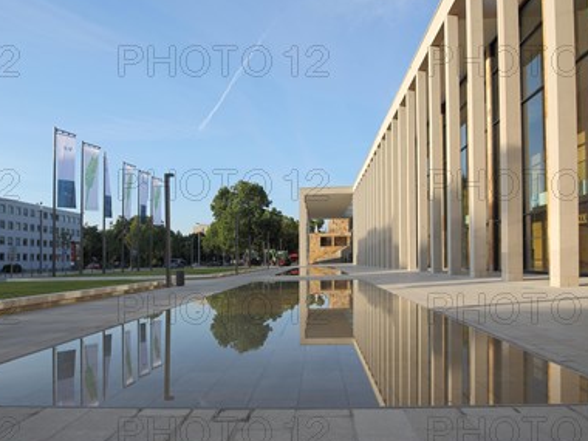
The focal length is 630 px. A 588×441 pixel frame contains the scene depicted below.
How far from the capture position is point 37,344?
9802 millimetres

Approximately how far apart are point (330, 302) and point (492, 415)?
13.1 m

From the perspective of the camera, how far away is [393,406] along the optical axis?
579cm

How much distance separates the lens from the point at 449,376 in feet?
23.2

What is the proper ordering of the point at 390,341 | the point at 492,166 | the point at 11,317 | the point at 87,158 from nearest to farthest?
the point at 390,341 → the point at 11,317 → the point at 492,166 → the point at 87,158

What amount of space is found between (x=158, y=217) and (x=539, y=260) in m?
26.7

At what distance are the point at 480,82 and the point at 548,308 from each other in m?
14.9

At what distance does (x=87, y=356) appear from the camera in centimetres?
878

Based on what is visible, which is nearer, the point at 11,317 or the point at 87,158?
the point at 11,317

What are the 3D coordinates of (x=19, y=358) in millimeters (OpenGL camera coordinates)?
(-3800, -1905, -8554)

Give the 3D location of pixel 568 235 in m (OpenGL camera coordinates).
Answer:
(7.91, -0.45, -18.51)

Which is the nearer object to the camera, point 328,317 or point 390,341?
point 390,341

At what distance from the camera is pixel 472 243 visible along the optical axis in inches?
1010

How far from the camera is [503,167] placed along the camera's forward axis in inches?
862

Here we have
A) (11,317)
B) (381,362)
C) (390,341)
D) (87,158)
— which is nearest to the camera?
(381,362)

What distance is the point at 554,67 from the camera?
18.6 metres

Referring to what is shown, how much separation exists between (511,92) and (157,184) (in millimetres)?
28218

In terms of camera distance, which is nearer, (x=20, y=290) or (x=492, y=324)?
(x=492, y=324)

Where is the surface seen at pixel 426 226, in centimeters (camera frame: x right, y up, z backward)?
(780, -37, -3755)

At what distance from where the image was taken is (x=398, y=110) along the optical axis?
4507 centimetres

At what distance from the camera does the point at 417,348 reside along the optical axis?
9.05 metres

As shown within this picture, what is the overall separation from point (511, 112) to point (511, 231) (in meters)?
4.16

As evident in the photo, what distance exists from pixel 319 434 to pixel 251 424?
0.60m
